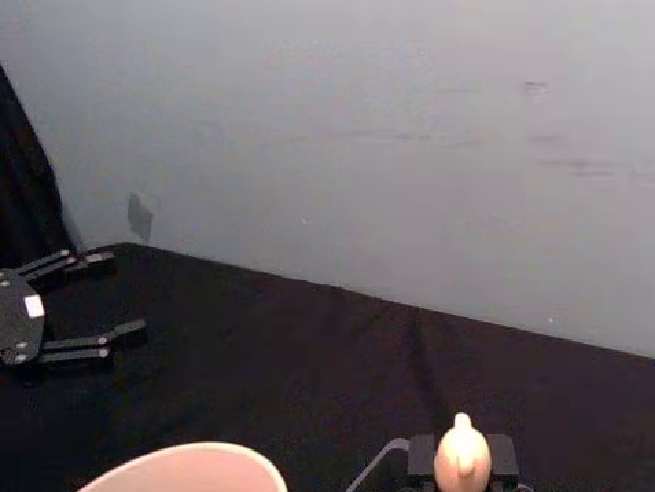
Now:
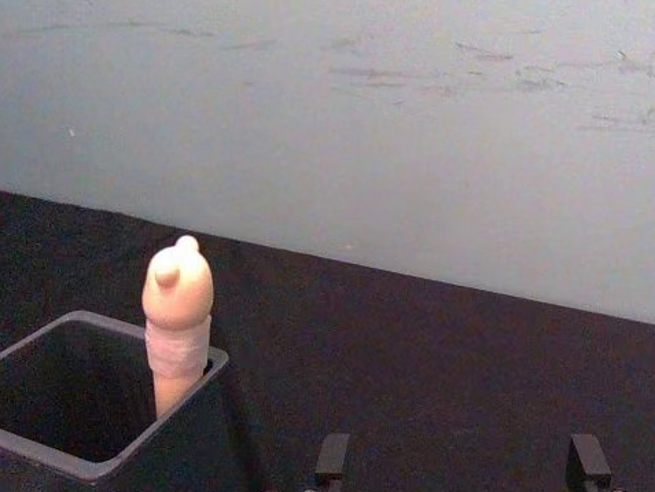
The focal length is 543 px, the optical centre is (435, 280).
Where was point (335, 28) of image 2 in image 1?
[543, 125]
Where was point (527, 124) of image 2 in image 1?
out of view
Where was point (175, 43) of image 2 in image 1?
[394, 146]
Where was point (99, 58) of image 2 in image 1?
[330, 161]
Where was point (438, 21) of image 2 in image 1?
[649, 113]
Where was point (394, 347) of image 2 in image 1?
[615, 431]
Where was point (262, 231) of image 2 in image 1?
[468, 303]
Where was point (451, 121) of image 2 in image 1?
out of view
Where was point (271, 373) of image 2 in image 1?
hidden
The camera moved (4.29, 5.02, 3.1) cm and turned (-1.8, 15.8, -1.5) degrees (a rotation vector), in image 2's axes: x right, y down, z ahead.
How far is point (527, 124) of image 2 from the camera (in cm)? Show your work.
In image 1: out of view, so can't triangulate
Estimated depth ≈ 37.8 cm
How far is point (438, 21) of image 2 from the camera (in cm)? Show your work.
In image 1: (649, 113)
Lens distortion: small
Without the rotation = (649, 113) rotated by (1.8, -15.8, 1.5) degrees = (495, 109)
Shift in y = 109 - 21 = 88 px
Pixels from centre = 109 - 280 = -171 px
Depth = (focal length * move down - pixels from centre * move ahead) / shift = (543 * 5.02 - (-171) * 3.1) / 88 = (2725.86 - (-530.1)) / 88 = 3255.96 / 88 = 37.0 cm
